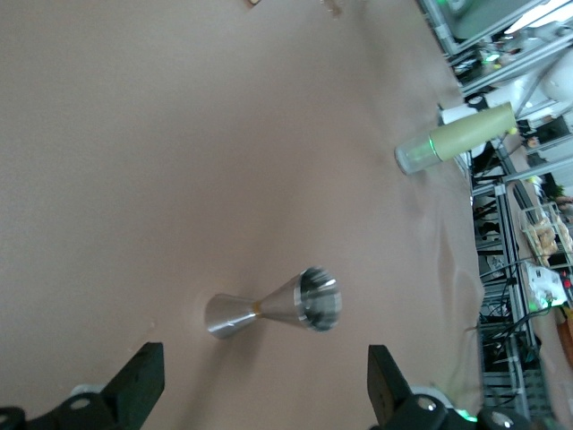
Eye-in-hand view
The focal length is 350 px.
* **the jigger at 307,302 forward distance from tips along the approach axis:** 10.3 centimeters.
* **the jigger at 307,302 lateral side relative to the gripper:** Right.
